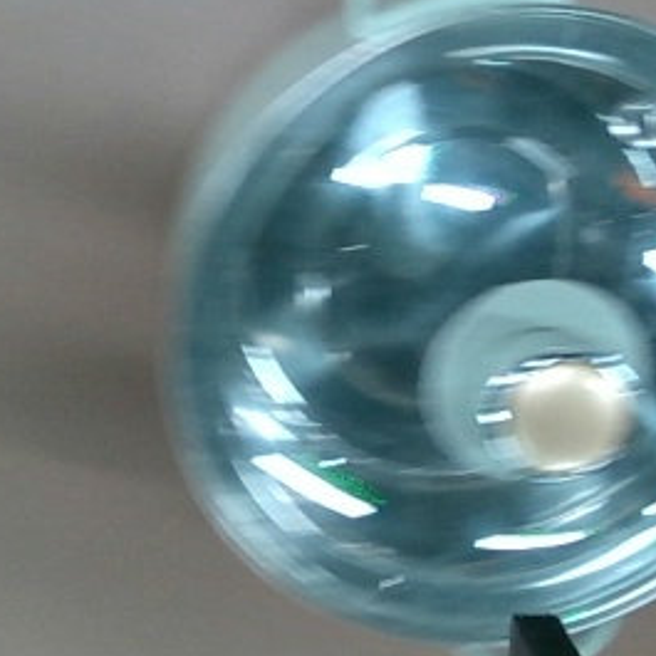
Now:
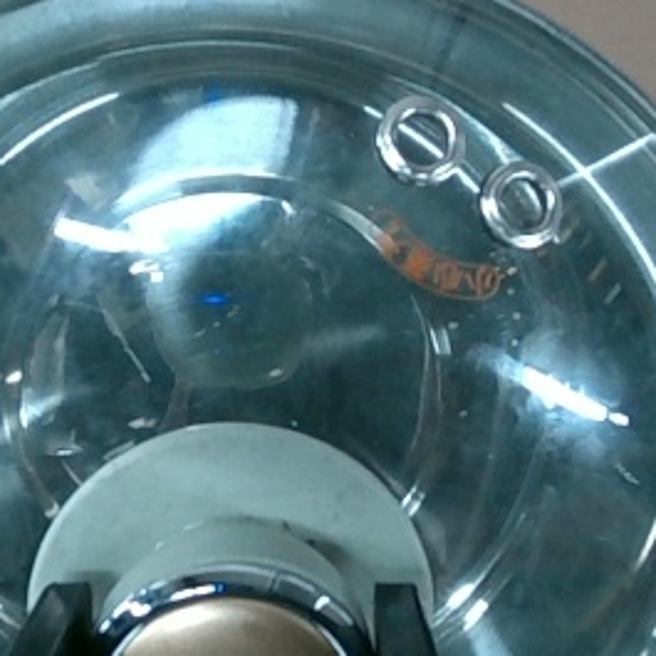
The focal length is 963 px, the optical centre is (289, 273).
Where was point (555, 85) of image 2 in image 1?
out of view
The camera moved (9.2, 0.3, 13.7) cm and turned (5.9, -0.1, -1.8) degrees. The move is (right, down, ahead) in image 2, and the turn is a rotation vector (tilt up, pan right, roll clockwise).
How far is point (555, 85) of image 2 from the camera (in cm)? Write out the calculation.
Match in image 1: out of view, so can't triangulate
Estimated depth ≈ 18.0 cm
